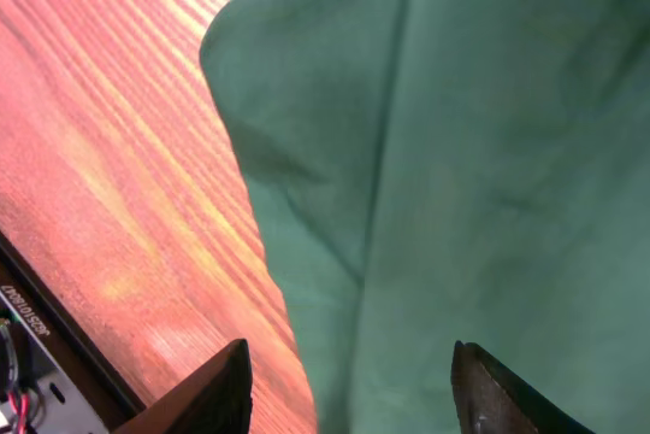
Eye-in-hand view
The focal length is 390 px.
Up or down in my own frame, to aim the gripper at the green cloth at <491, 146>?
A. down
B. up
B. up

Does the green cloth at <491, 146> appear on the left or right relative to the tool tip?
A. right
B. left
A. right

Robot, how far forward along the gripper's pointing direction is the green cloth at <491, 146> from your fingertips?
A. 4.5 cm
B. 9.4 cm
B. 9.4 cm

